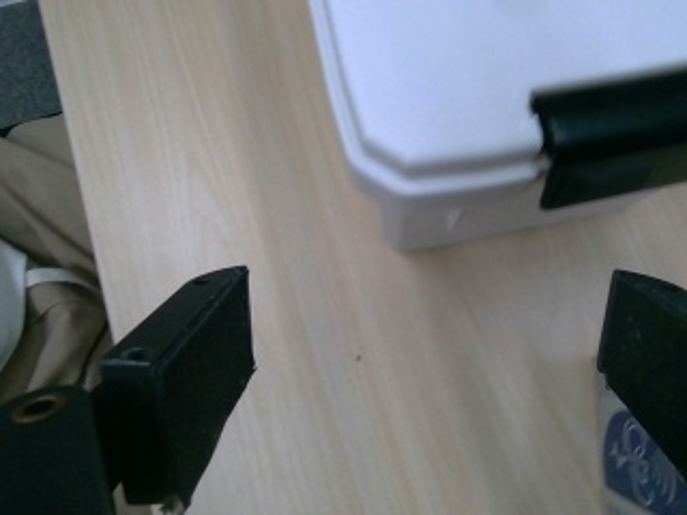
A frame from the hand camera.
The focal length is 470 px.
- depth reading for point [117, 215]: 29cm
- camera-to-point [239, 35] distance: 31cm
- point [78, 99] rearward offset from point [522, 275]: 5cm
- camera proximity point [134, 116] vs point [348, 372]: Point [348, 372]
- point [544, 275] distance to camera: 26cm
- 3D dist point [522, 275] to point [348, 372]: 11cm
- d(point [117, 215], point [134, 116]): 7cm
